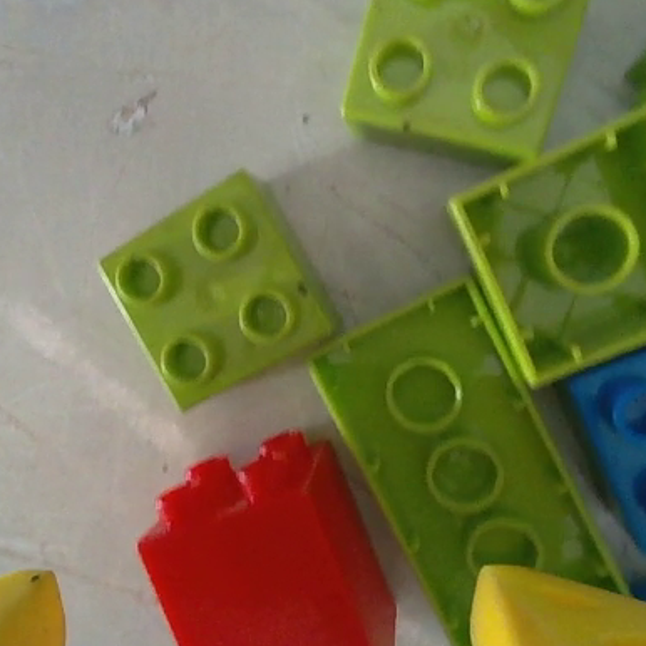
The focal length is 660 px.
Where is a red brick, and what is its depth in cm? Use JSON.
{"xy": [271, 621], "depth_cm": 10.7}
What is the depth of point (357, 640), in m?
0.104
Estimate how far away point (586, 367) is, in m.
0.103
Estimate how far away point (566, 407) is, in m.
0.114
